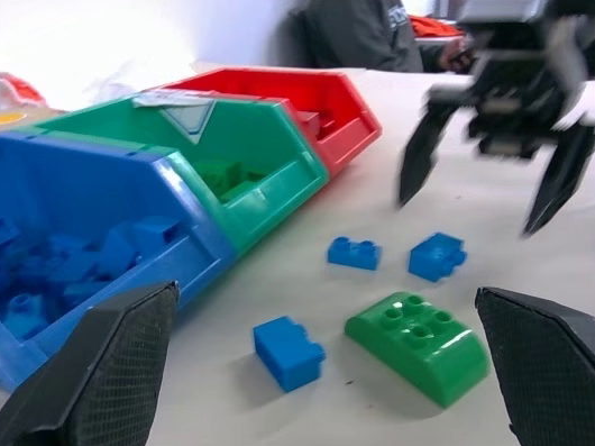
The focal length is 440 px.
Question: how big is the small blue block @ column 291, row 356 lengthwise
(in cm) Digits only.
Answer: 3

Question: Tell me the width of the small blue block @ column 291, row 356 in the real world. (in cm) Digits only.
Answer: 2

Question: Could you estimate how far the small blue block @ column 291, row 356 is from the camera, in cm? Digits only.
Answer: 19

